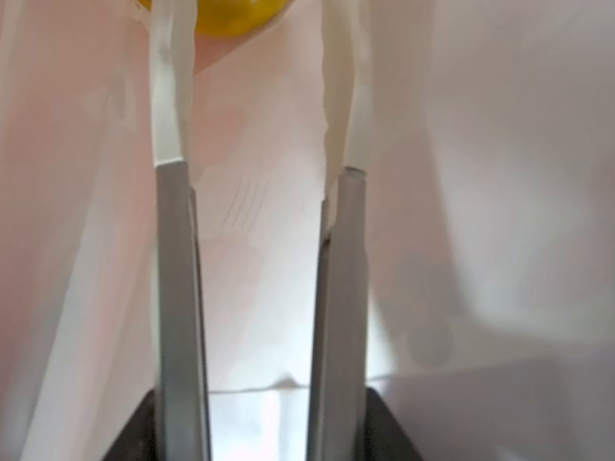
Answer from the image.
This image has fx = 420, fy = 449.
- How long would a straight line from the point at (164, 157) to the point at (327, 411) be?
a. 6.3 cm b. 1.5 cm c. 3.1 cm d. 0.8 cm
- a
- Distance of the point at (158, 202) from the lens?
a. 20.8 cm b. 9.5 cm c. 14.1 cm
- b
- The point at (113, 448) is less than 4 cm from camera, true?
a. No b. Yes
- a
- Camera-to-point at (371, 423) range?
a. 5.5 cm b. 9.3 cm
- b
